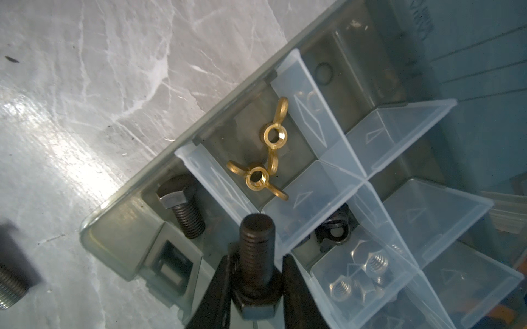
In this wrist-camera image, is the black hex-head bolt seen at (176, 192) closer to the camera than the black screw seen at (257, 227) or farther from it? farther
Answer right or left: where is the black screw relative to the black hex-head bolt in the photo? right
